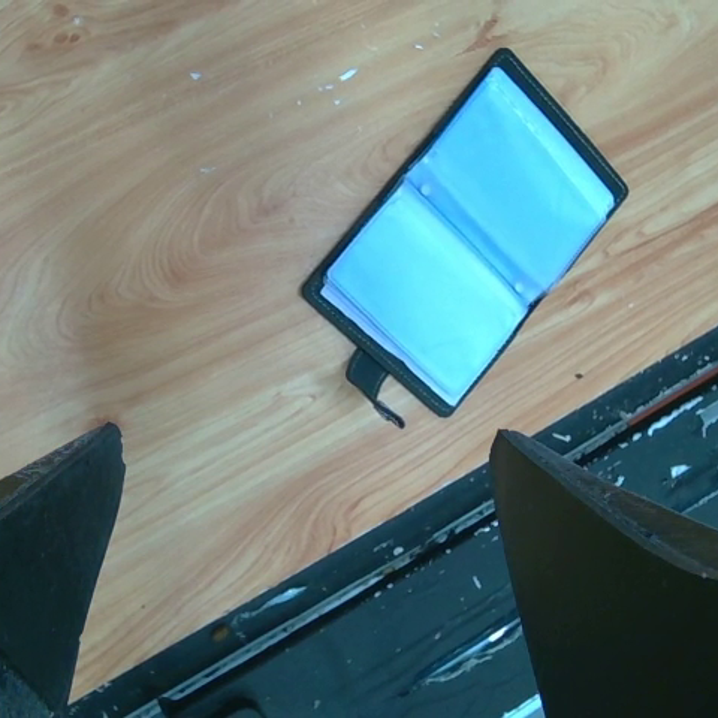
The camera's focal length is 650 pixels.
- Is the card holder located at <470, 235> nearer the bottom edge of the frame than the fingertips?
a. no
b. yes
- a.
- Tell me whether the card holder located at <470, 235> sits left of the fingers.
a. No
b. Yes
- a.
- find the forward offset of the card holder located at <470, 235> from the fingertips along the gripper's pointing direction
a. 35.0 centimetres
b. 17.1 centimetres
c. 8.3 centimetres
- b.
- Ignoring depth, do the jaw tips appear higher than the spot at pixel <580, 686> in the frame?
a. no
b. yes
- b.
